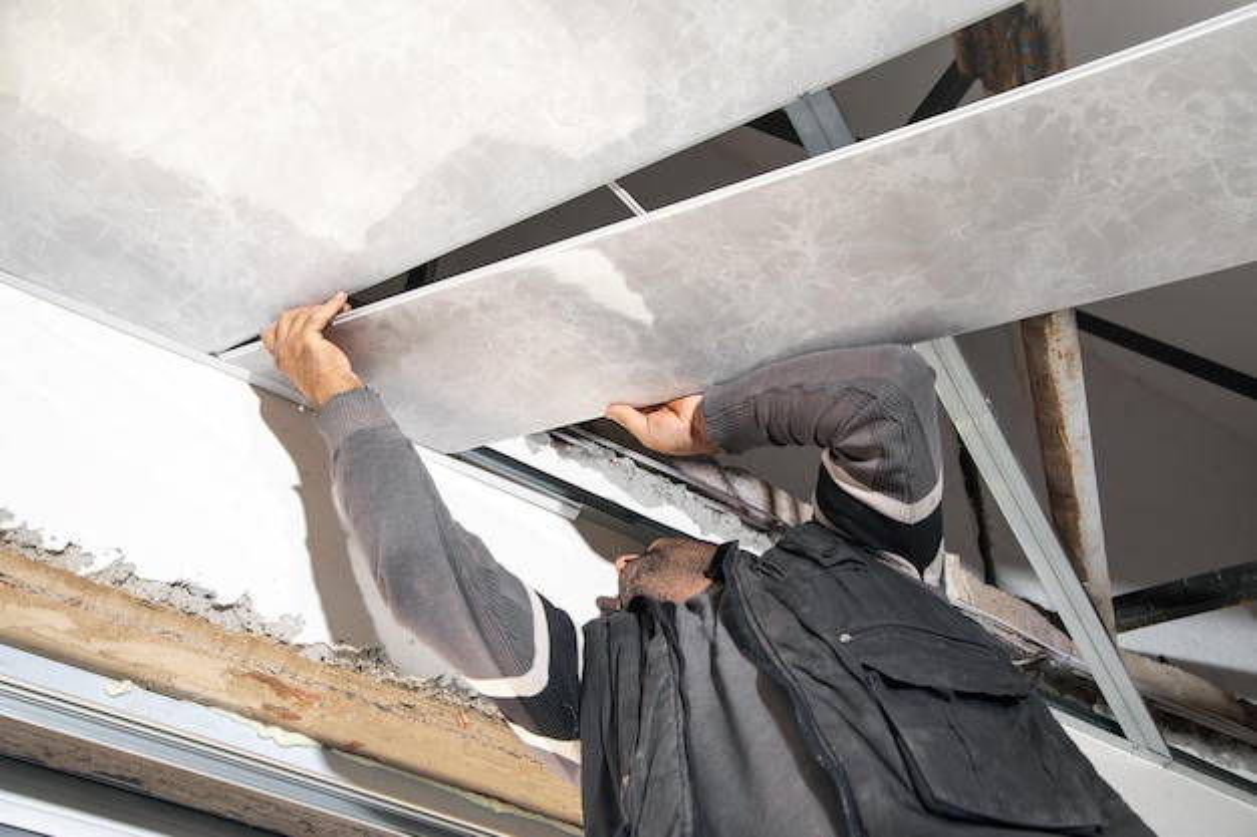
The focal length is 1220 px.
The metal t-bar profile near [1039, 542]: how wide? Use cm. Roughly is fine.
Around 4 cm across.

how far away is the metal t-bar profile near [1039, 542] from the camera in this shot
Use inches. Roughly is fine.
Approximately 67 in.

